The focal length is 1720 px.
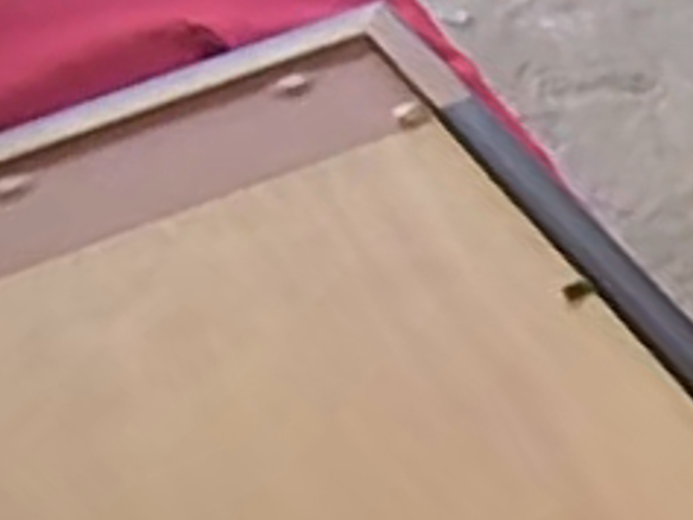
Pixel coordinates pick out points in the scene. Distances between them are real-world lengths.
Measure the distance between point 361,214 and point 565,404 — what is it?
0.255 feet

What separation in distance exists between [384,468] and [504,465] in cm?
2.6

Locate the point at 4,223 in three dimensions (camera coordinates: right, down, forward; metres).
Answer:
(-0.087, -0.009, 0.433)

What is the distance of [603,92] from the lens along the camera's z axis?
1758 mm

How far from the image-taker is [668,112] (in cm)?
173.2

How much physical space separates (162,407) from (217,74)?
0.369 feet

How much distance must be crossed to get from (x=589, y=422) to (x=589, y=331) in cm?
2.8

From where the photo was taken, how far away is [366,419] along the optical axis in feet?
1.28

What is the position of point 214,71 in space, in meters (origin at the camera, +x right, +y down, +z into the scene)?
(-0.036, -0.052, 0.470)

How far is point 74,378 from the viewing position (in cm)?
39.9

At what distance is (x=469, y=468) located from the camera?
37.9cm

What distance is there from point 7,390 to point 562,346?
0.13 m

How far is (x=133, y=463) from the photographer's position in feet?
1.26

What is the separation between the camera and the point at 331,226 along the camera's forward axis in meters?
0.43

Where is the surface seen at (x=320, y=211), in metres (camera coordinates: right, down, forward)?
(-0.007, -0.012, 0.437)

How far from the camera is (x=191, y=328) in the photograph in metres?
0.41

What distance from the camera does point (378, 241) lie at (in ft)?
1.41
